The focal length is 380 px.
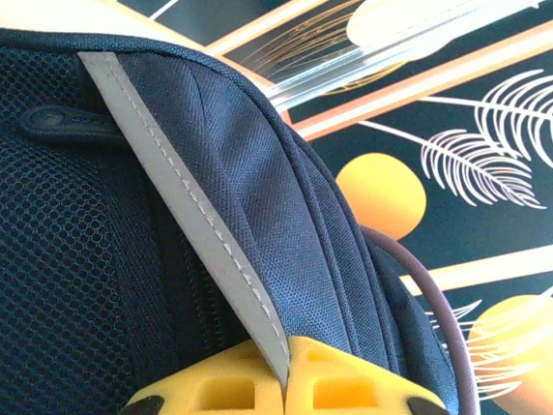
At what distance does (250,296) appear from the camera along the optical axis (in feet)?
0.246

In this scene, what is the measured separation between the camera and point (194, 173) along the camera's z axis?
8.9cm

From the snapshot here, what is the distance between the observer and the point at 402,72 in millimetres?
703

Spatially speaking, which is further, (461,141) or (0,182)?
(461,141)

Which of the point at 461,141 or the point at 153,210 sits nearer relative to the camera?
the point at 153,210

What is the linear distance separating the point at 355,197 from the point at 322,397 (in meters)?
0.706

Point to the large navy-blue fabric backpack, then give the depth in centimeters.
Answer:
(85, 253), 9.6 centimeters

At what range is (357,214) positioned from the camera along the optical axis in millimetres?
760

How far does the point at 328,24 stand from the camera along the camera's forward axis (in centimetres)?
56.7

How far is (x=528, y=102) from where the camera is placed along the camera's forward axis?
632mm

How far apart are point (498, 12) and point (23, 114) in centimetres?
74.3

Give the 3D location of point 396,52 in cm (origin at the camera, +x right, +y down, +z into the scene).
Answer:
(21.8, -28.0, 69.6)

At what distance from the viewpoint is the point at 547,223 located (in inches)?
25.04

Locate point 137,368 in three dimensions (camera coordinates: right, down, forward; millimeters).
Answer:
(-34, 39, 91)

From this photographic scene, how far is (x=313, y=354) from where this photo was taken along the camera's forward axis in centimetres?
7.9

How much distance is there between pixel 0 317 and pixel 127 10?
1.286ft

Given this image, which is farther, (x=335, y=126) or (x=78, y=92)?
(x=335, y=126)

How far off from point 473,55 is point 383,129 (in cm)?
18.9
